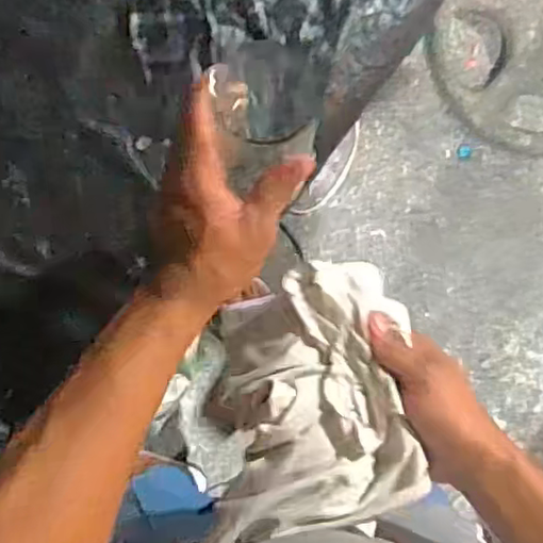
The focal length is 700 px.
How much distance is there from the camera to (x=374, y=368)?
513 millimetres

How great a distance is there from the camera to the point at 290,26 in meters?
0.679

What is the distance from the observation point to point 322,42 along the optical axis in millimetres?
679

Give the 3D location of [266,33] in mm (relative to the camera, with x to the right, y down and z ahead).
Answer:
(-5, -229, 679)

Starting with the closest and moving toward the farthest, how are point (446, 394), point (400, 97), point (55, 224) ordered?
point (446, 394)
point (55, 224)
point (400, 97)

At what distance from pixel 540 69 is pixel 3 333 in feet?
4.027

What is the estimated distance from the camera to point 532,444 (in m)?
1.529

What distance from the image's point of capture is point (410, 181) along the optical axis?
145.3 cm

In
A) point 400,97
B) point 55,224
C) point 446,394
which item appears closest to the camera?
point 446,394

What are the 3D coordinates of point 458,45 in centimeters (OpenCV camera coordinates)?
(38.2, -46.2, 145.0)

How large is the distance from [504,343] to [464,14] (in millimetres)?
691

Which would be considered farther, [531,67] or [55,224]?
[531,67]

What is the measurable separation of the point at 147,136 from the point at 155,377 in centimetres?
29.5

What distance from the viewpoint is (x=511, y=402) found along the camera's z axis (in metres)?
1.520

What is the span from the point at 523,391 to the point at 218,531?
45.08 inches

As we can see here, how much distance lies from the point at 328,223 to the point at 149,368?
1039 millimetres

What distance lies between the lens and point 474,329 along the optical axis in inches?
59.24

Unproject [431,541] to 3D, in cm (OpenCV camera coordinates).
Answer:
(13.6, 23.1, 59.2)

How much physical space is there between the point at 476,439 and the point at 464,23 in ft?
3.843

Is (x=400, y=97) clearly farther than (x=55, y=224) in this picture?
Yes

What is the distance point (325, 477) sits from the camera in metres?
0.502

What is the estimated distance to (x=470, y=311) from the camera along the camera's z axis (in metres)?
1.501
